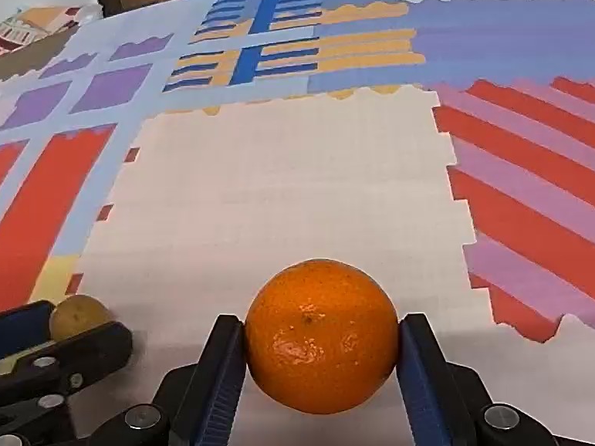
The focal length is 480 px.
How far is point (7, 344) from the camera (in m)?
0.152
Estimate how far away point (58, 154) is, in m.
0.298
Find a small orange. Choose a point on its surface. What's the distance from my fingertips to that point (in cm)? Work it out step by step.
Where the fingertips would meet: pixel (325, 331), depth ≈ 12.9 cm
Small orange: pixel (319, 324), depth ≈ 10.5 cm
Forward = object depth − fingertip depth = 10.5 − 12.9 = -2.4 cm
Right of the fingertips ≈ -0.1 cm
Down from the fingertips ≈ -0.9 cm
Distance = √(forward² + right² + down²) = √((-2.4)² + (-0.1)² + (-0.9)²) = 2.6 cm
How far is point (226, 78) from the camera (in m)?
0.330
